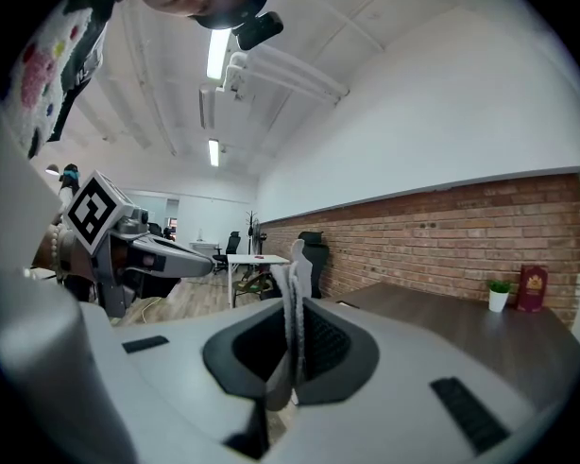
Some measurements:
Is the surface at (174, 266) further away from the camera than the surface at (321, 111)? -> no
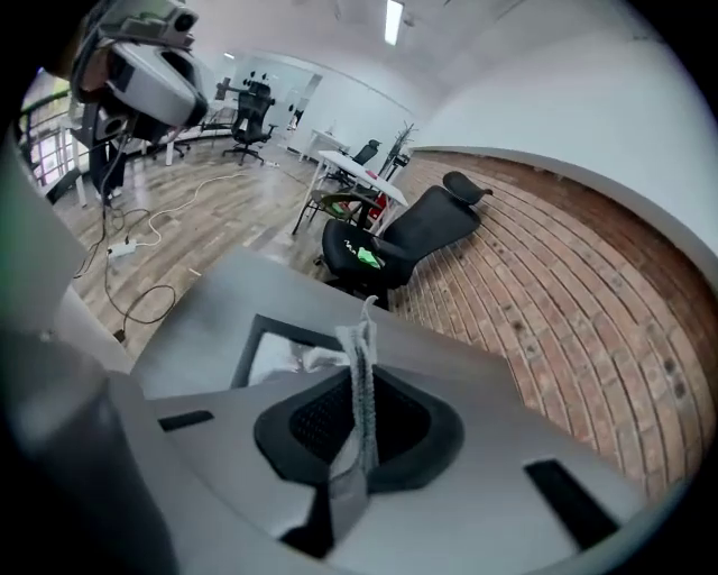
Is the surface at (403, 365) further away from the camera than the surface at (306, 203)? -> no
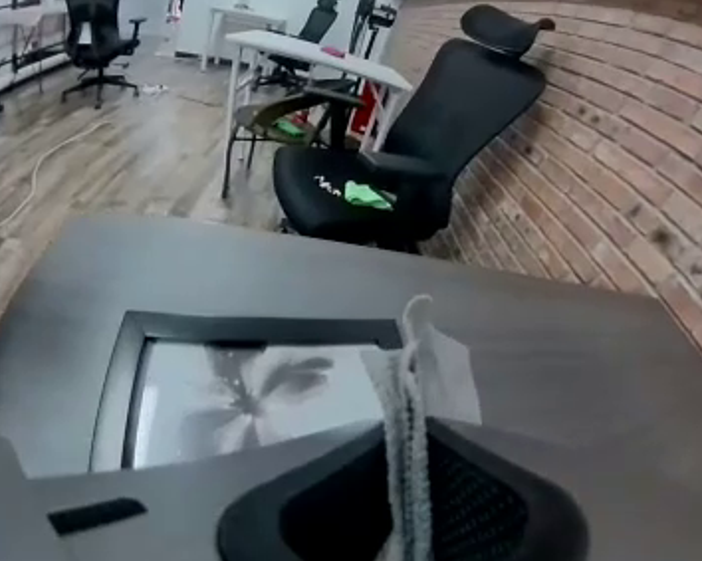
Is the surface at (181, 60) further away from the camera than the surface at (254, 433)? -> yes
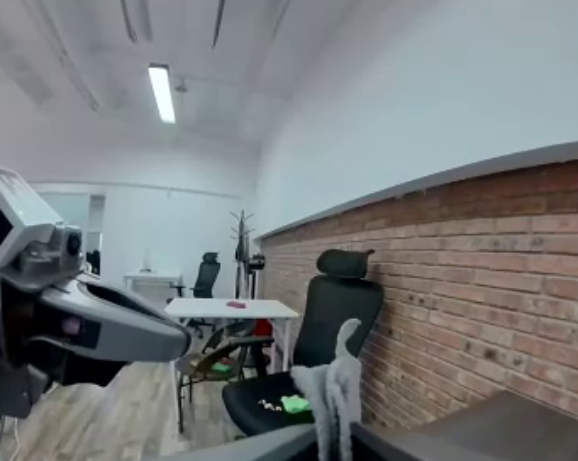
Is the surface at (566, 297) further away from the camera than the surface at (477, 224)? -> no
